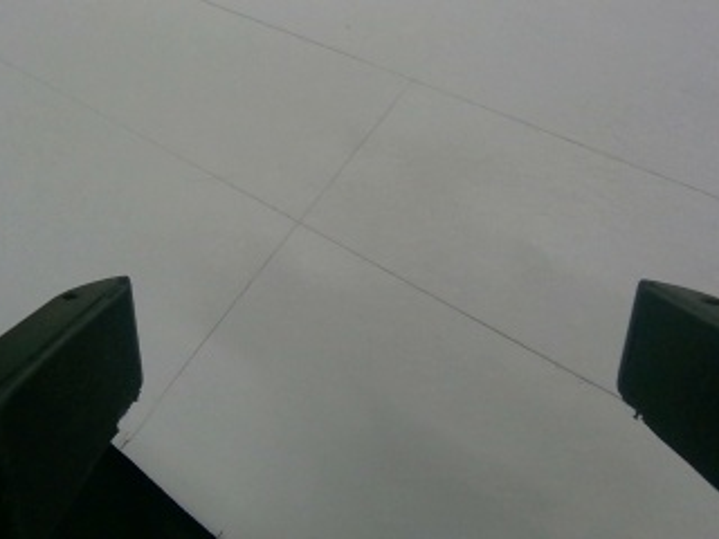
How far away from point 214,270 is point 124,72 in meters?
0.137

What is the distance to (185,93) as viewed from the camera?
0.243 metres

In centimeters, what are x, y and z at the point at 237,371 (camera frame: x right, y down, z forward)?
(-4.6, 3.8, 17.9)

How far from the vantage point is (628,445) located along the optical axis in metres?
0.160

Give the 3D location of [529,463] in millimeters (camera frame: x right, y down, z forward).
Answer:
(54, 62, 160)

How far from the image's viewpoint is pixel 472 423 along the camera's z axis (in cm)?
16.6

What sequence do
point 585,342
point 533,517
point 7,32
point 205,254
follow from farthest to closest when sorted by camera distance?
point 7,32
point 205,254
point 585,342
point 533,517

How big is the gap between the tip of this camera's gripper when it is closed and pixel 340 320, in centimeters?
7.4

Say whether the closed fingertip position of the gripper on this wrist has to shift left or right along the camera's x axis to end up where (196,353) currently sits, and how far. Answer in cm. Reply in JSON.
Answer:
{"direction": "left", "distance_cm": 6.5}

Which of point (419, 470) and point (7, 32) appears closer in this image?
point (419, 470)

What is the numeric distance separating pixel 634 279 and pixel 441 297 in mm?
70

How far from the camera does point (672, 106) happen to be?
0.713 ft

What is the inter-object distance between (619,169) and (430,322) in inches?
4.05

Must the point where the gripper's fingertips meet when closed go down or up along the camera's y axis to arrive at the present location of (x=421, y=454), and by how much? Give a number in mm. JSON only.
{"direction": "down", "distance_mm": 55}

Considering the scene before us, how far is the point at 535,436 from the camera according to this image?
16.3cm

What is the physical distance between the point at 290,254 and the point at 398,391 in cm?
6.9

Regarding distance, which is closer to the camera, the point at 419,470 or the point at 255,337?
the point at 419,470

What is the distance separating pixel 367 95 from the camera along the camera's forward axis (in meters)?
0.233

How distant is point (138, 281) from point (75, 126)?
10.2 cm

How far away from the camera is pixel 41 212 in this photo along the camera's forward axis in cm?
21.7

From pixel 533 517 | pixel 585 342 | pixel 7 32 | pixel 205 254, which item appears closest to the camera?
pixel 533 517

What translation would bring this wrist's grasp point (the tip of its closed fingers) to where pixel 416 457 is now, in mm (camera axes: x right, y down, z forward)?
(16, 56, 50)

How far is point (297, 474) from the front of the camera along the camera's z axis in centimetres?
16.3

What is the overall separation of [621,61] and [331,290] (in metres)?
0.173

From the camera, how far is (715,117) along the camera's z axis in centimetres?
21.3

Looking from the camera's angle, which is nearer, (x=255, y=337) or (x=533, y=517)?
(x=533, y=517)

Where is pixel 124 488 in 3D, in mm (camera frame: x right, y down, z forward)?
(-82, 76, 165)
